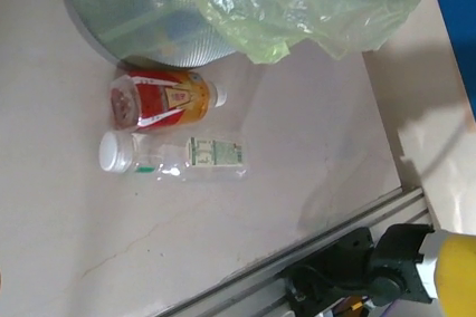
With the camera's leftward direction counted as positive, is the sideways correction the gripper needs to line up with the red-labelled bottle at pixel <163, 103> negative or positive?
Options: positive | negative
positive
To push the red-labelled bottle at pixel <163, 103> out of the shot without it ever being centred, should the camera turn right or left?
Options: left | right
right
